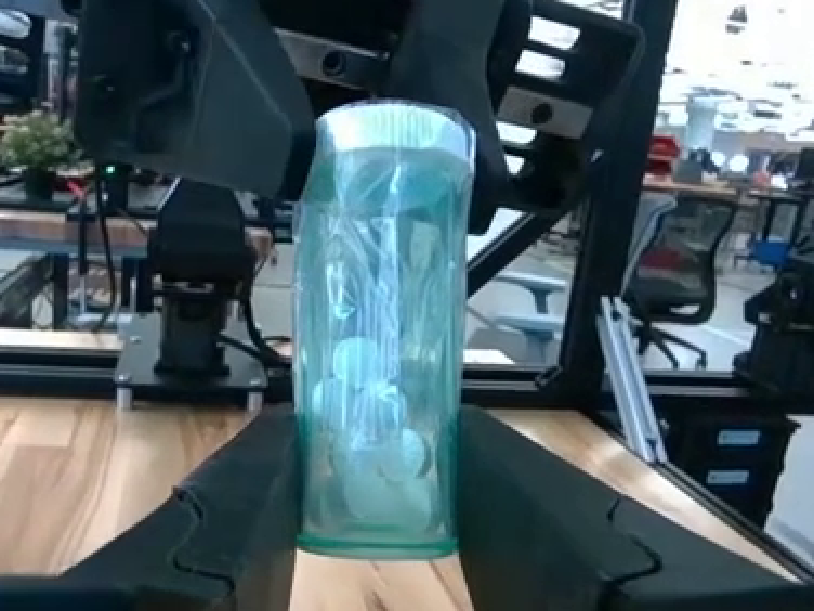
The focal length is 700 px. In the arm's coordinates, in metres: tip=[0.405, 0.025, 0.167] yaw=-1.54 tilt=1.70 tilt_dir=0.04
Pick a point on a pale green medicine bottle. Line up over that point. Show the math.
Pale green medicine bottle: pixel (379, 334)
Going straight down, the gripper lands at: (385, 439)
Error right in the picture ≈ -0.003 m
Error up in the picture ≈ -0.006 m (as if seen from straight overhead; perspective puts the point's pixel above the landing spot)
Picture right, in the arm's axes = (cos(yaw), sin(yaw)) = (cos(-1.54), sin(-1.54)) = (0.031, -1.000)
Picture up, in the arm's axes = (-sin(yaw), cos(yaw)) = (1.000, 0.031)
Move = error right * picture right + error up * picture up = -0.003 * (0.031, -1.000) + (-0.006) * (1.000, 0.031) = (-0.006, 0.003) m
New position = tip + move = (0.405, 0.025) + (-0.006, 0.003) = (0.399, 0.028) m
Length of the move = sqrt((-0.006)^2 + 0.003^2) = 0.007 m
Lined up already (within 0.02 m)? 0.007 < 0.02, so yes
